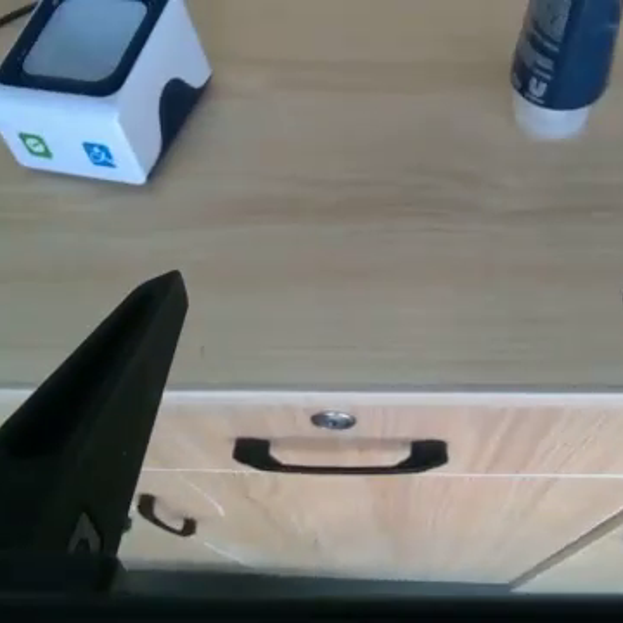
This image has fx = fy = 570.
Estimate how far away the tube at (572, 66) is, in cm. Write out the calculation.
Actual size: about 5.4 cm
Opposite edges: (515, 54), (608, 74)
Size in pixels = sqrt((608 - 515)^2 + (74 - 54)^2) = 95 px
Distance = focal length * actual size / size in pixels = 570 * 5.4 / 95 = 32.4 cm
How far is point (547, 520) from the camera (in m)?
0.54
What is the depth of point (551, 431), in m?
0.33
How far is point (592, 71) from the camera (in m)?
0.31
